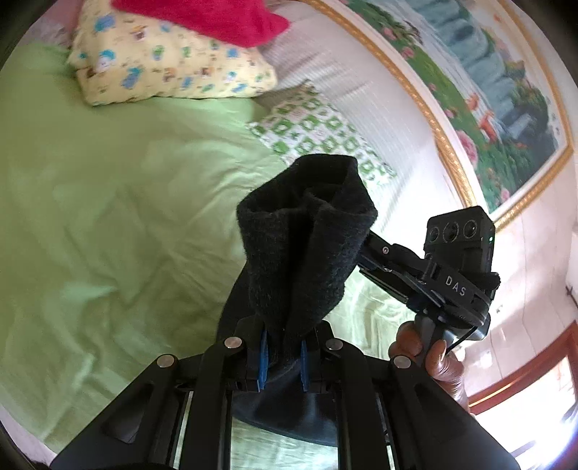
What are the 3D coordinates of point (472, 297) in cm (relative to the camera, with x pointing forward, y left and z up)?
(11.3, -13.1, -3.7)

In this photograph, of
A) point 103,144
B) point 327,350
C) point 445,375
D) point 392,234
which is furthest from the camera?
point 392,234

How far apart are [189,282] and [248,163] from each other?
27.0cm

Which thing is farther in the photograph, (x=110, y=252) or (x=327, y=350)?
(x=110, y=252)

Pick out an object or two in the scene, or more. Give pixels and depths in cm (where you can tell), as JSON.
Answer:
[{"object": "framed painting", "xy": [487, 83]}, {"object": "yellow cartoon pillow", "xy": [169, 68], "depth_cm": 22.9}, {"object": "dark navy pants", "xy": [306, 235]}, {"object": "red blanket", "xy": [202, 17]}, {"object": "green bed sheet", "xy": [108, 217], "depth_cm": 15.4}, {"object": "green checked pillow", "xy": [318, 130], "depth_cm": 48.4}]

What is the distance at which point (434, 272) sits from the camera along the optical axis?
12.4cm

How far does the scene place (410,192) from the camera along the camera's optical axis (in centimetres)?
59.5

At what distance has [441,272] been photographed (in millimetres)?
120

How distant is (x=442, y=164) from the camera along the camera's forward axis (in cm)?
70.1

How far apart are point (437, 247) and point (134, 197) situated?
31.5cm

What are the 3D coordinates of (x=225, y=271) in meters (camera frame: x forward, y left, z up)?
(0.238, 0.064, -0.030)

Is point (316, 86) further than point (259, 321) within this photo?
Yes

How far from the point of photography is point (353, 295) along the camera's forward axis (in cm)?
46.5

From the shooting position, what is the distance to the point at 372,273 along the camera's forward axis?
207 millimetres

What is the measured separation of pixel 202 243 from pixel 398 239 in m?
0.656

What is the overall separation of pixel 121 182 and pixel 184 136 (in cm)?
14.6

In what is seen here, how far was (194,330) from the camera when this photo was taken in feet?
0.570

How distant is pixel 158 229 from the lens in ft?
0.636
